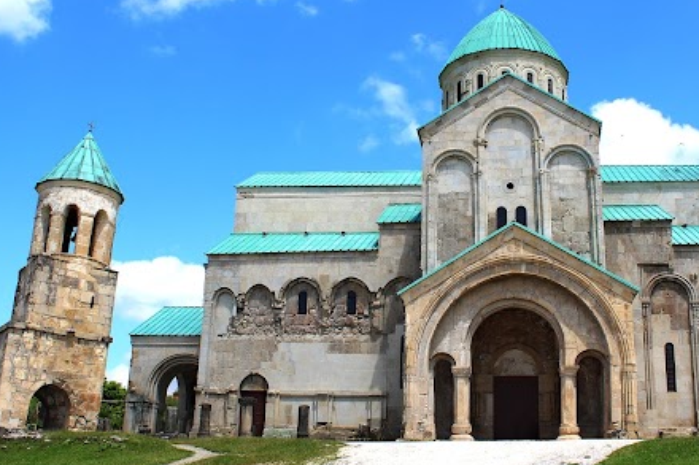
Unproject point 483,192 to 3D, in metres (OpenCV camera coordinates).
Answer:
(4.89, -1.44, 30.85)

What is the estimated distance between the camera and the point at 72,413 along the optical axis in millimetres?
31270

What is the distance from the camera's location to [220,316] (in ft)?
114

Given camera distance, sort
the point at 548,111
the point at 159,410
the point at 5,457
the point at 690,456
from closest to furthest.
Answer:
1. the point at 690,456
2. the point at 5,457
3. the point at 548,111
4. the point at 159,410

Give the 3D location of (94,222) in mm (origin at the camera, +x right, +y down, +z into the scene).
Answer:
(-9696, -379, 33377)

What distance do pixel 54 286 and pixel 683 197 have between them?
2523cm

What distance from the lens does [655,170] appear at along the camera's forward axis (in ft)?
120

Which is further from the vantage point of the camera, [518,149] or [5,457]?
[518,149]

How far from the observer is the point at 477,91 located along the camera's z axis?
3202cm

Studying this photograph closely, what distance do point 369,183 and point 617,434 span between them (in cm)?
1746

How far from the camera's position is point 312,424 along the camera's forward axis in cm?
3245

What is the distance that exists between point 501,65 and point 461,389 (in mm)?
14722

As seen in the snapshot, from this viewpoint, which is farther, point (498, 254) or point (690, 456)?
point (498, 254)

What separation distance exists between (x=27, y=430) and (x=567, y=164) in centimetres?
2072

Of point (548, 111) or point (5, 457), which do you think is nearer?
point (5, 457)

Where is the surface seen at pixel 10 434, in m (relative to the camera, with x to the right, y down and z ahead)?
(-10.99, 6.54, 28.87)

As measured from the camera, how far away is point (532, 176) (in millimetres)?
30797

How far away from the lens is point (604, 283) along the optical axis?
26.8 metres

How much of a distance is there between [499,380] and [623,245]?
699cm

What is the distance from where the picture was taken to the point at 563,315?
27.2 m

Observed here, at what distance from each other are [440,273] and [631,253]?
328 inches

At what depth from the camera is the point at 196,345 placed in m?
37.1

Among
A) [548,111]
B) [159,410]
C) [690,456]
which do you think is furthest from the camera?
[159,410]
